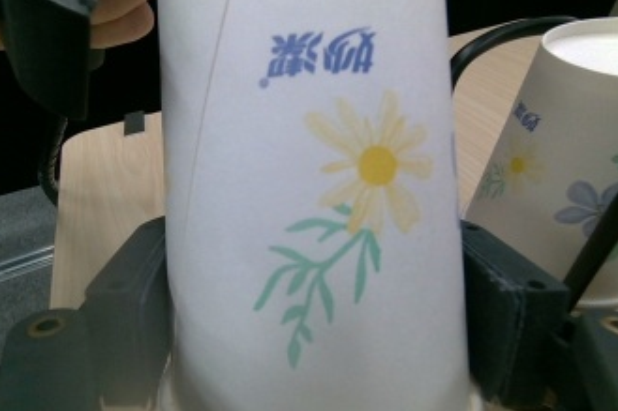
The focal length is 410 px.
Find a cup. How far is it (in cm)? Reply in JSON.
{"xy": [314, 265], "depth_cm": 5.2}
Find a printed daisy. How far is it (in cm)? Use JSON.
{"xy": [376, 147], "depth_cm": 5.3}
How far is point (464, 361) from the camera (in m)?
0.063
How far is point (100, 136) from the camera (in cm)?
40.8
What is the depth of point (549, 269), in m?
0.143
